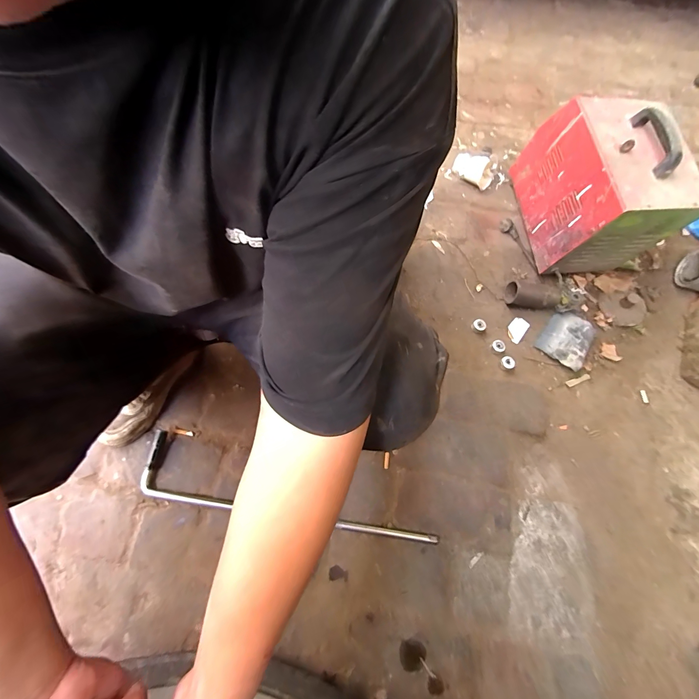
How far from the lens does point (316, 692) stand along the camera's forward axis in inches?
18.60

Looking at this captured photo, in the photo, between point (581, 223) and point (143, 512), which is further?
point (581, 223)

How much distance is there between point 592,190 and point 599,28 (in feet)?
3.501

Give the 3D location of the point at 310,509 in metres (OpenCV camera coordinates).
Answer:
(-0.029, 0.116, 0.231)

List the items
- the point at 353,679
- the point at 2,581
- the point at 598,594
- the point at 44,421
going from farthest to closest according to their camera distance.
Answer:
the point at 598,594 → the point at 353,679 → the point at 44,421 → the point at 2,581

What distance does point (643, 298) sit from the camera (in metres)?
0.844

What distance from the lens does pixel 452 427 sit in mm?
691

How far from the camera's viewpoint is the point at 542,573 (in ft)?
1.969

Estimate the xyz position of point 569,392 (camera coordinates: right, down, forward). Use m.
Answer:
(0.524, 0.102, 0.759)

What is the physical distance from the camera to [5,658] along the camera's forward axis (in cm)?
22.1

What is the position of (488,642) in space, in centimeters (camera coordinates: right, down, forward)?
(24.5, 51.7, 56.2)

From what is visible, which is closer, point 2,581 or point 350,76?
point 350,76

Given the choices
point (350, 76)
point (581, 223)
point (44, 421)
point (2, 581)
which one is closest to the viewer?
point (350, 76)

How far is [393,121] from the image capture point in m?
0.150

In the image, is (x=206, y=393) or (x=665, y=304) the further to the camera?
(x=665, y=304)

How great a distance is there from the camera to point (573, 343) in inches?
30.68

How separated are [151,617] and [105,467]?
289 mm

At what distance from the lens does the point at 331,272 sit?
184 millimetres

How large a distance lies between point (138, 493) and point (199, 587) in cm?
21.7

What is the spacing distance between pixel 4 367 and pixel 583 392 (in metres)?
1.000

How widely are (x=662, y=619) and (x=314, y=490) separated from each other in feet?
2.742

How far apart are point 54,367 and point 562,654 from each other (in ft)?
2.899

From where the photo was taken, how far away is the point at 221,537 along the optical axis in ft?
2.042
